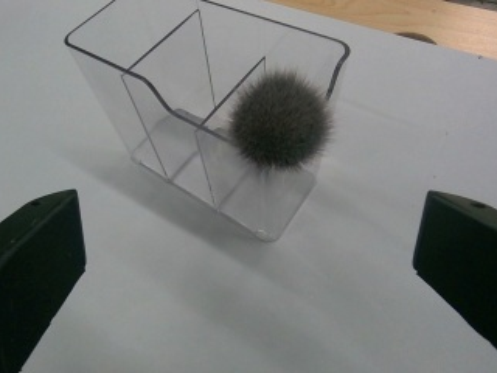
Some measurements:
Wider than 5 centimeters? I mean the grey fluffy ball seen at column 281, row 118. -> nope
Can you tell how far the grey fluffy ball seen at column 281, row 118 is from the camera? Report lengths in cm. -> Estimated at 8.7 centimeters.
